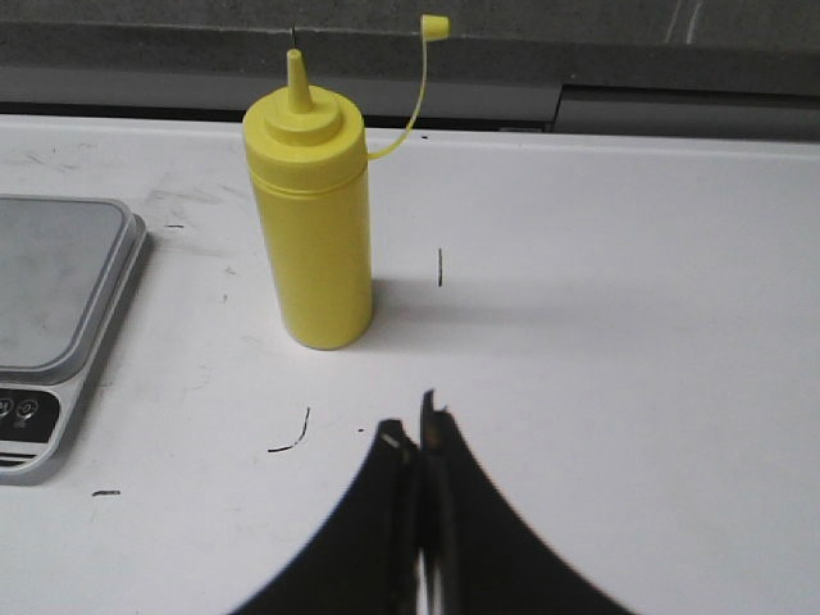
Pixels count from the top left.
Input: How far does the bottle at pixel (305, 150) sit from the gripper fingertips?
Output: 0.215m away.
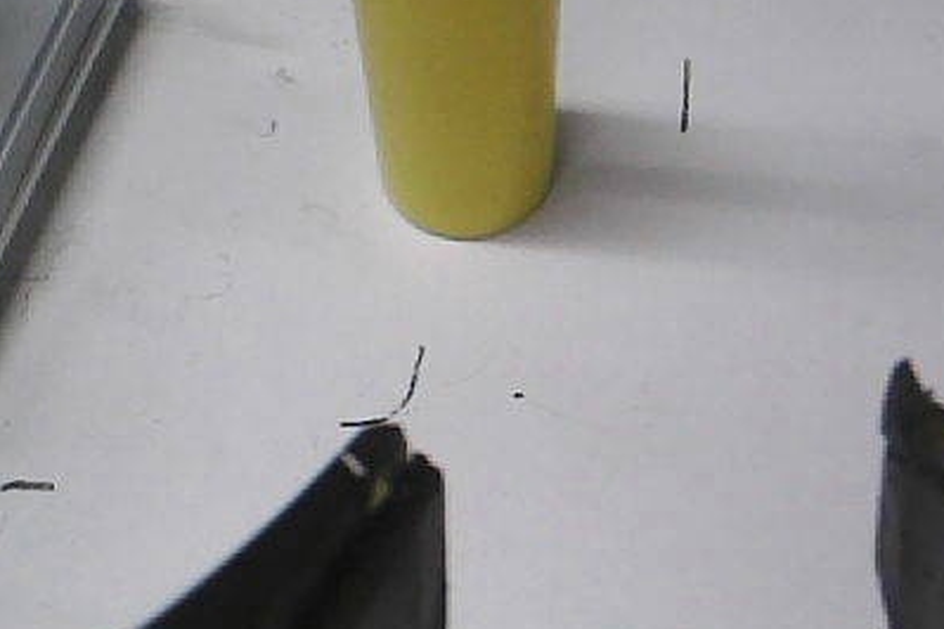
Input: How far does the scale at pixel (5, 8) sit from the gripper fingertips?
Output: 0.379m away.
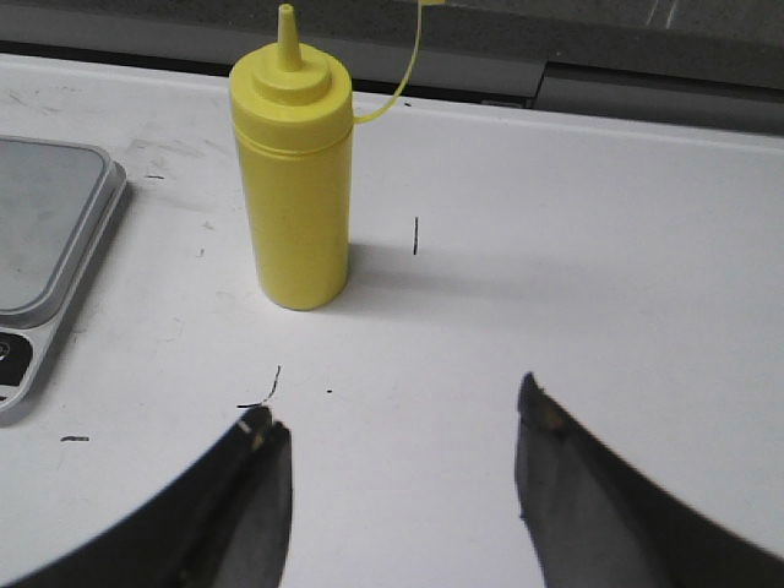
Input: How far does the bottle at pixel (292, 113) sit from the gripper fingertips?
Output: 0.208m away.
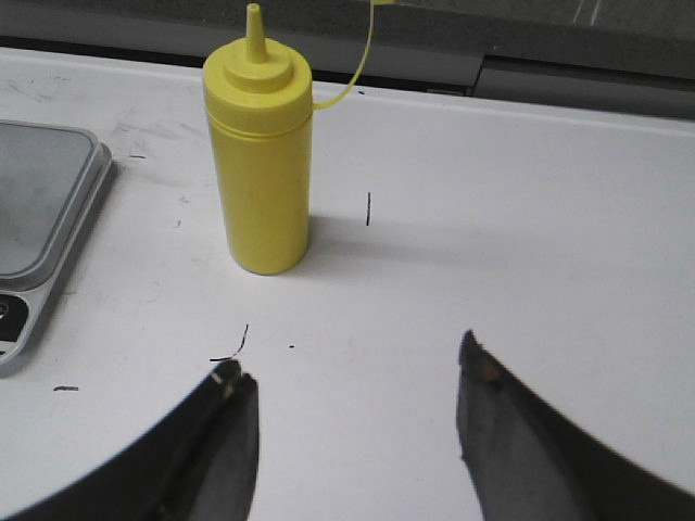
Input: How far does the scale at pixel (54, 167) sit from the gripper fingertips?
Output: 0.380m away.
